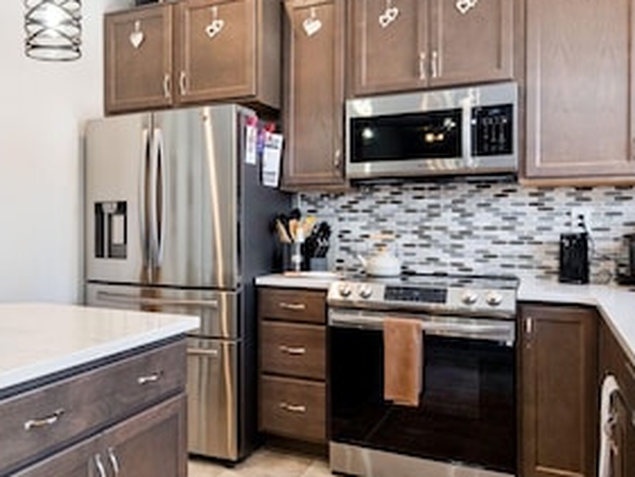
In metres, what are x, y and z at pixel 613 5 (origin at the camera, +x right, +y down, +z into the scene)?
(1.22, -1.00, 3.19)

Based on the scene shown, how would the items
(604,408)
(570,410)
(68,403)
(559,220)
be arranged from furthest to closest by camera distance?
(559,220)
(570,410)
(604,408)
(68,403)

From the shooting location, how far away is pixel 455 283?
10.4 ft

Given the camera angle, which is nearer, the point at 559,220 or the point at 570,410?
the point at 570,410

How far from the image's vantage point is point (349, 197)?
154 inches

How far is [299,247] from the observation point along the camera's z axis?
3765mm

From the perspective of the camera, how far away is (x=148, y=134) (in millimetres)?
3329

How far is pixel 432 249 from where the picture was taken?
12.3 feet

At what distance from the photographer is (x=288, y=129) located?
12.0 ft

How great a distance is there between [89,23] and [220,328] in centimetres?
199

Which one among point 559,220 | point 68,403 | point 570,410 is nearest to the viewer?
point 68,403

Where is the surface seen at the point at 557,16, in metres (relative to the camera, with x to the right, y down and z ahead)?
(1.02, -0.99, 3.25)

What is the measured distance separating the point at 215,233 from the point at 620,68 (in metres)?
1.90

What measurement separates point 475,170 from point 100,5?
2.33m

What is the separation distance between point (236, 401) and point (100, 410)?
1703 mm

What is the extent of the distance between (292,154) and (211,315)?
1.03 metres

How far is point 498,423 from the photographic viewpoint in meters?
3.01

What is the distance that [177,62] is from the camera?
3.61 meters

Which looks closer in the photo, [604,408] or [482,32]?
[604,408]

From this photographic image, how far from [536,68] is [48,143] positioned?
242 centimetres

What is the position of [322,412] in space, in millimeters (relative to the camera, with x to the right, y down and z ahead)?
(-3, 872, 3296)

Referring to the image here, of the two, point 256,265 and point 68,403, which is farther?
point 256,265

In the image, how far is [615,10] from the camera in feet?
10.5
